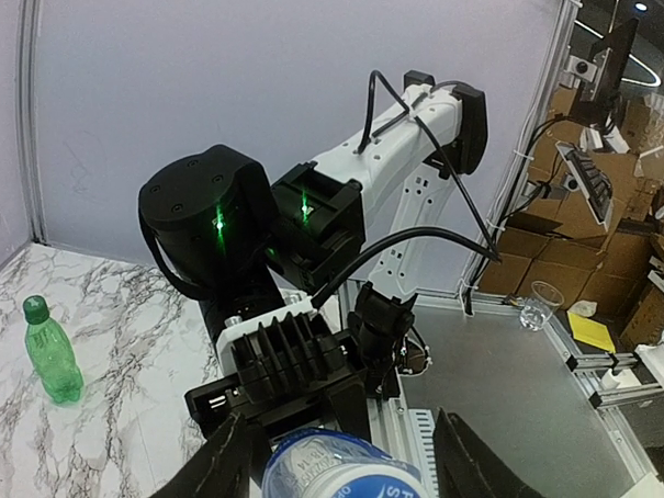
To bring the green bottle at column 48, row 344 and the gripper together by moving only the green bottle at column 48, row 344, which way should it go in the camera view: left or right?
right
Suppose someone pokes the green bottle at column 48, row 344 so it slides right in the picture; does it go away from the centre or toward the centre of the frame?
toward the centre
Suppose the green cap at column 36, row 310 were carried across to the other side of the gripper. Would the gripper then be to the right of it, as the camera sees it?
no
